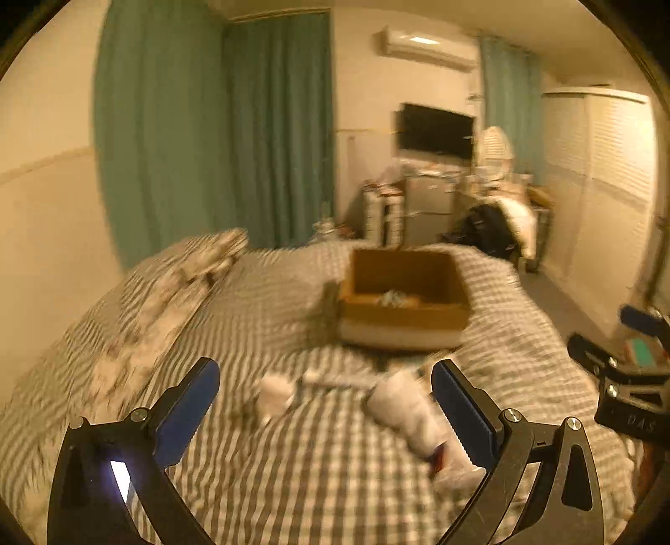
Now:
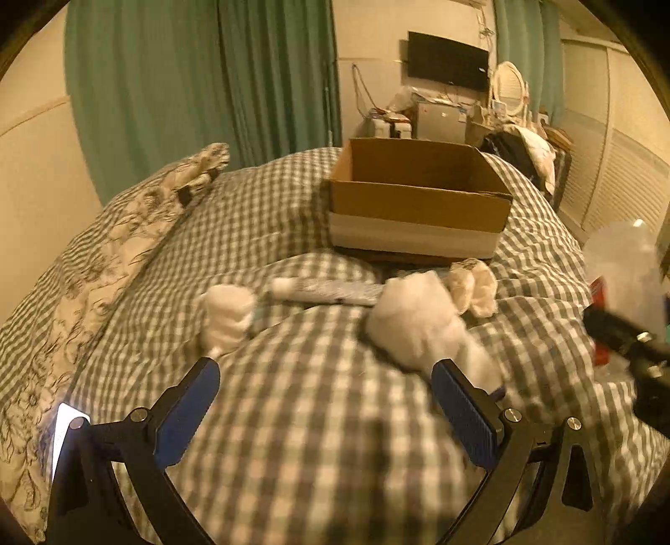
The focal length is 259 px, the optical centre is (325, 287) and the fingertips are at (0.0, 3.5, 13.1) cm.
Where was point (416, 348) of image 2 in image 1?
[398, 418]
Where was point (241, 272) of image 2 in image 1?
[269, 356]
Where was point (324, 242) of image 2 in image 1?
[334, 336]
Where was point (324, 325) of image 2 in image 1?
[341, 404]
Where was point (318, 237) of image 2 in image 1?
[329, 331]
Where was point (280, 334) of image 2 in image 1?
[313, 409]
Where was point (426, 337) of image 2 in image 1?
[403, 412]
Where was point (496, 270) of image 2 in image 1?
[459, 357]
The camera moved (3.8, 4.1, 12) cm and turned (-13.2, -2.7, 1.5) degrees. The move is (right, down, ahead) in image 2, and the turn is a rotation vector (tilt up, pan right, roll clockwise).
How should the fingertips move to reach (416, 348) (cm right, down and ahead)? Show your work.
Same point in image 1: (398, 418)
Lens distortion: too large to triangulate
Depth by eye ≈ 16.2 cm
Right of the camera ≈ 6.1 cm
Down from the camera ≈ 4.1 cm
From the fingertips = (right, down, depth) - fingertips = (6.1, 4.1, 16.2) - (0.0, 3.5, 13.1) = (6.1, 0.6, 3.1) cm
Between the fingers? no
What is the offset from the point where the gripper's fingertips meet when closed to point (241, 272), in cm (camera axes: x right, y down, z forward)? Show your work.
Same point in image 1: (269, 356)
Lens distortion: small
With the camera's turn undone = (269, 356) rotated by (13.2, 2.7, -1.5) degrees = (284, 296)
Disparity in x = 284 - 241 = 43 px
Pixels from centre = 284 - 325 = -41 px
Depth = (focal length × move right - pixels from centre × move ahead) / disparity = (259 × 3.8 - (-41) × 12) / 43 = (984.2 - (-492)) / 43 = 1476.2 / 43 = 34.3 cm
Right of the camera ≈ -11.5 cm
Down from the camera ≈ -2.0 cm
From the fingertips = (right, down, depth) - fingertips = (-11.5, -2.0, 34.3) - (0.0, 3.5, 13.1) = (-11.5, -5.5, 21.2) cm
Between the fingers? no
